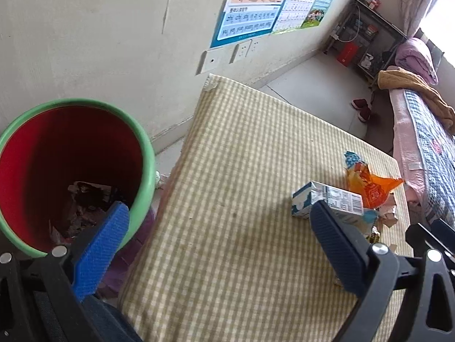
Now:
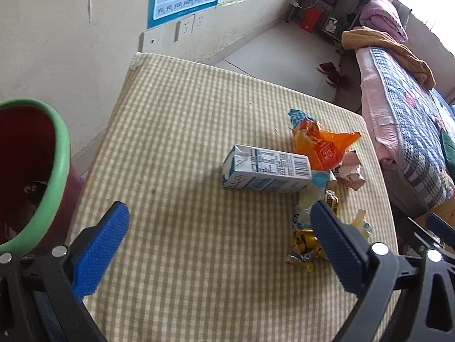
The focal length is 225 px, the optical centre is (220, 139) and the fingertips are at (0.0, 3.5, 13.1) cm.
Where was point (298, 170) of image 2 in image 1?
[354, 206]
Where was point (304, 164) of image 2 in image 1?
[359, 202]
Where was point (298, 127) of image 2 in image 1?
[353, 168]
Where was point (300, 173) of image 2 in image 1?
[356, 210]
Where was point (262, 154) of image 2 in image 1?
[330, 191]
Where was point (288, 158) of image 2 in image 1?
[348, 196]
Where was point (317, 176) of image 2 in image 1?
[367, 213]
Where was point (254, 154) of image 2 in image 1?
[325, 191]
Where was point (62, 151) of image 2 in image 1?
[150, 164]
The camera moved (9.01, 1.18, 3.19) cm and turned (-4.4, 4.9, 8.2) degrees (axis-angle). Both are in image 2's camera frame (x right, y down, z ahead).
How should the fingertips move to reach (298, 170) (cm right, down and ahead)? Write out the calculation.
Same point in image 1: (354, 206)
Lens distortion: too large to triangulate
Depth by eye ≈ 28.1 cm
Right of the camera ≈ 10.2 cm
Down from the camera ≈ 4.0 cm
Offset = (right, down, depth) − fingertips = (10.2, 4.0, 28.1) − (0.0, 3.5, 13.1) = (10.2, 0.5, 15.0) cm
Is that point where the fingertips would close? no
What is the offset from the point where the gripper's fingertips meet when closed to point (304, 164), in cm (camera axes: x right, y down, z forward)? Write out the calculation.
Same point in image 1: (359, 202)
Lens distortion: too large to triangulate
Depth by eye ≈ 28.9 cm
Right of the camera ≈ 11.4 cm
Down from the camera ≈ 3.4 cm
Offset = (right, down, depth) − fingertips = (11.4, 3.4, 28.9) − (0.0, 3.5, 13.1) = (11.4, -0.1, 15.8) cm
Is that point where the fingertips would close? no
